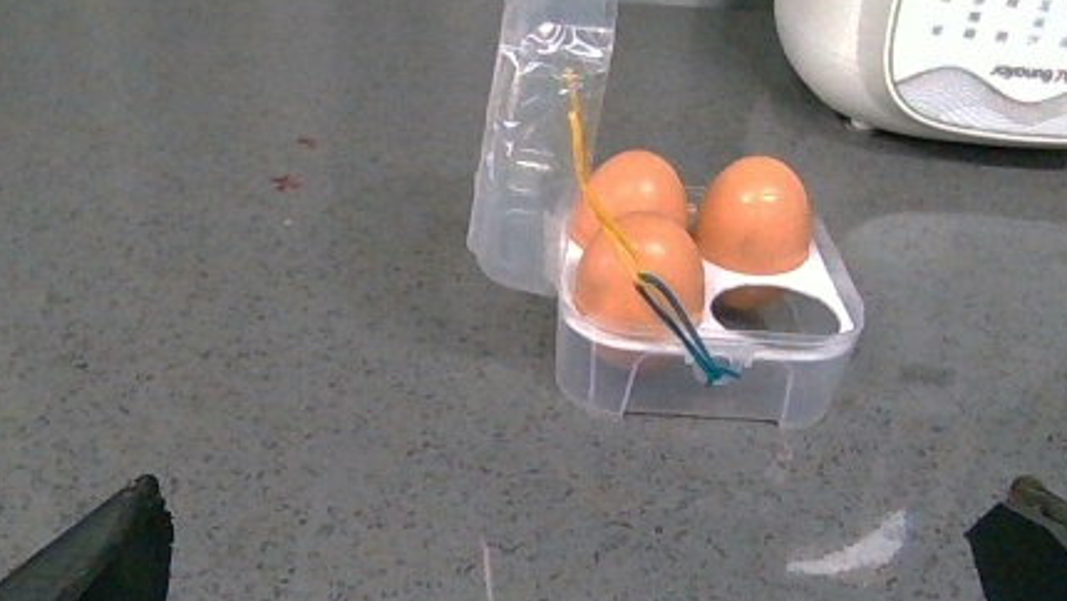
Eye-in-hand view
true width of the top egg seen at column 753, row 222 (mm)	38
